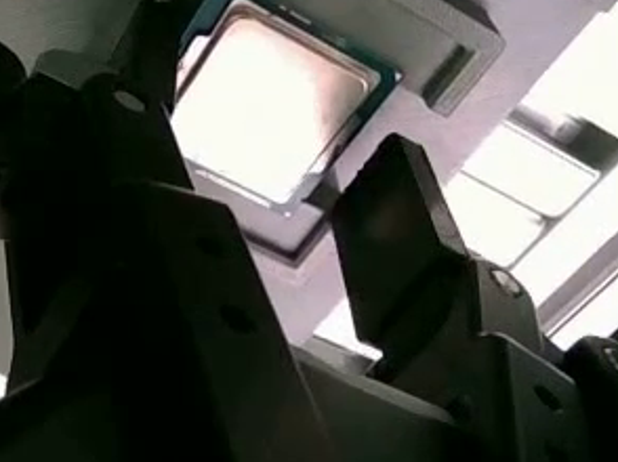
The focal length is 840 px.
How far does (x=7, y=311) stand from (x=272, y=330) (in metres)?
0.125

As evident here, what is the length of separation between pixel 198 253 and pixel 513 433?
38 millimetres

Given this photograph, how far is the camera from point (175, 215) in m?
0.092

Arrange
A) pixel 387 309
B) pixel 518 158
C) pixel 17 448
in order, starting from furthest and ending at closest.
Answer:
pixel 518 158 → pixel 387 309 → pixel 17 448

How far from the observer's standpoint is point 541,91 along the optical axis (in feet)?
0.575

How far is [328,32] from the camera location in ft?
0.468

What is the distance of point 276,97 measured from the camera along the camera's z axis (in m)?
0.146

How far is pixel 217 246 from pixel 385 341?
1.95 inches

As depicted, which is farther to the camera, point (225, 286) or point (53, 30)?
point (53, 30)

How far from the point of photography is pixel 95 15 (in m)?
0.147

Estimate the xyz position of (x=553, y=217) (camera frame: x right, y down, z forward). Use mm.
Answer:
(55, -4, 198)

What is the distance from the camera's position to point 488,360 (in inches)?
4.18

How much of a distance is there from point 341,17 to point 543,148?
6.3 centimetres

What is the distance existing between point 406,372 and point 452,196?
7.8cm

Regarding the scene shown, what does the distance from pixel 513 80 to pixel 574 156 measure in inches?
1.27

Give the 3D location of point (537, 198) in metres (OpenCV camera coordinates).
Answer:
(0.050, -0.008, 0.192)

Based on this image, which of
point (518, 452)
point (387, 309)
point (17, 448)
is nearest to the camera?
point (17, 448)

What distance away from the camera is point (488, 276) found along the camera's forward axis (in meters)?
0.128

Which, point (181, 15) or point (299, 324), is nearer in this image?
point (181, 15)

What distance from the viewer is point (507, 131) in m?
0.179

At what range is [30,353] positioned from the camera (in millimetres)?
99

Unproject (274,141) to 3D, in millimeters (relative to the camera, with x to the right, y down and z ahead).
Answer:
(-6, -16, 152)

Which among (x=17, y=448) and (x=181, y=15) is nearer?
(x=17, y=448)
